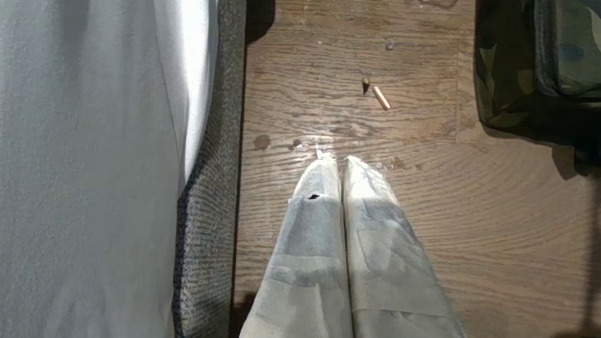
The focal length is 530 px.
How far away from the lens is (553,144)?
66.2cm

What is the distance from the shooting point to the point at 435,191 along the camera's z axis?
65.3 centimetres

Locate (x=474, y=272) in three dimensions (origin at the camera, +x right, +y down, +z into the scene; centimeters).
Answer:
(21.0, 12.6, 63.9)

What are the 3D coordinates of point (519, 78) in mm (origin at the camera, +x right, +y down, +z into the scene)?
(223, -91, 551)

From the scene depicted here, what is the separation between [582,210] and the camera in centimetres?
65.0

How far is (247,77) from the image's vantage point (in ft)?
2.208

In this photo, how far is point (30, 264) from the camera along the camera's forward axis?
0.424 feet

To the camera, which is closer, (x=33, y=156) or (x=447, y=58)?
(x=33, y=156)

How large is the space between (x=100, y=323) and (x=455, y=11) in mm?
633

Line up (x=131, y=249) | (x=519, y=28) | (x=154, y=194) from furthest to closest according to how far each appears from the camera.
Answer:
1. (x=519, y=28)
2. (x=154, y=194)
3. (x=131, y=249)

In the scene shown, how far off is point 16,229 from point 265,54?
577mm

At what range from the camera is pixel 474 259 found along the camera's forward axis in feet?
2.105

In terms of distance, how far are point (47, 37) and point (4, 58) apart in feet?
0.070

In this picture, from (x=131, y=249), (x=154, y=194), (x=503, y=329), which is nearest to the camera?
(x=131, y=249)

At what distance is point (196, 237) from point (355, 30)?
1.417ft

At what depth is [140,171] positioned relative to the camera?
0.218m

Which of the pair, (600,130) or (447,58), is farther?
(447,58)

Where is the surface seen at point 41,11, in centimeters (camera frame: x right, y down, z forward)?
(-6.6, -4.0, 13.5)

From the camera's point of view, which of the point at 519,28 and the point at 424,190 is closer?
the point at 519,28

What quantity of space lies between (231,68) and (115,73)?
264 millimetres

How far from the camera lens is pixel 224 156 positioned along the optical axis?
42.2cm

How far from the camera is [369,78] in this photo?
675 millimetres

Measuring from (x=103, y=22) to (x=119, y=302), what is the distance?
9.7 cm
